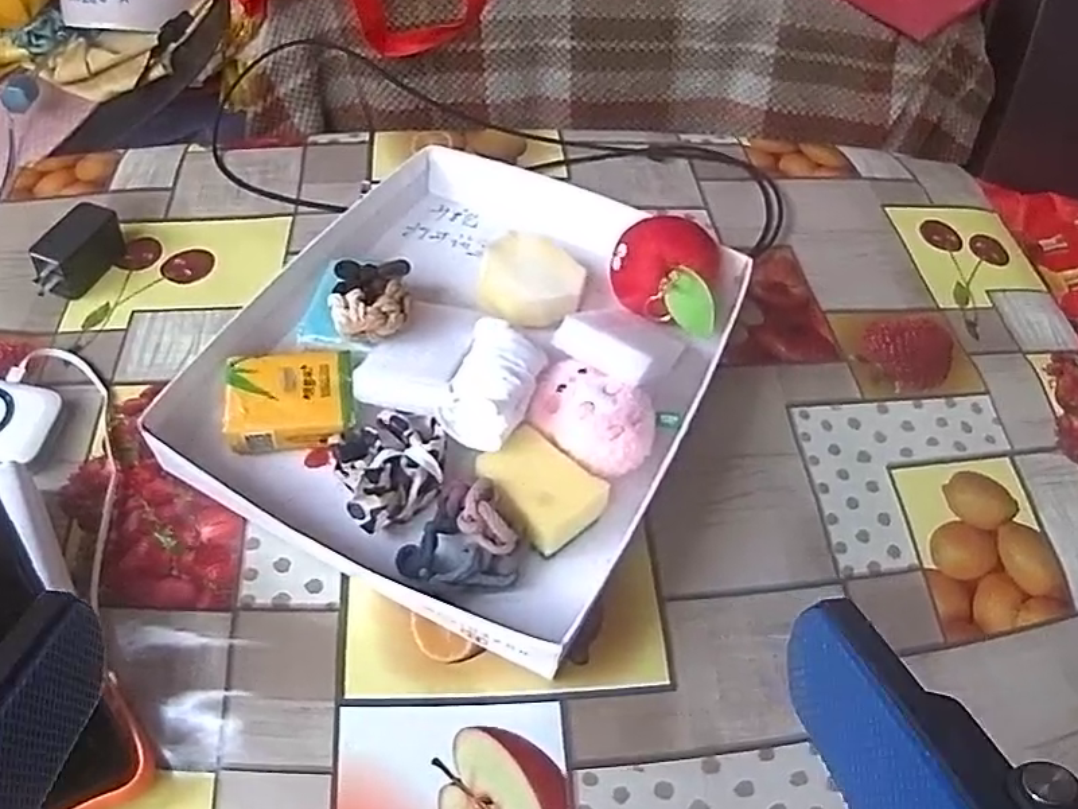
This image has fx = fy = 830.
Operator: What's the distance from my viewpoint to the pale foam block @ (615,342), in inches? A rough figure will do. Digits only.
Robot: 17
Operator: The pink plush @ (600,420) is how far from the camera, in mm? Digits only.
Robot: 421
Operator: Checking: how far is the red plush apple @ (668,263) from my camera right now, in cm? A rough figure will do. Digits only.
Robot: 49
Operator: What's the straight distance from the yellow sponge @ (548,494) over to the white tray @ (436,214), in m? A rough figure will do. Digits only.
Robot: 0.26
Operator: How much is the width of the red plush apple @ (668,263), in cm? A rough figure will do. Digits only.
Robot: 7
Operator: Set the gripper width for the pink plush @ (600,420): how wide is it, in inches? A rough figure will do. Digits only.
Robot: 3
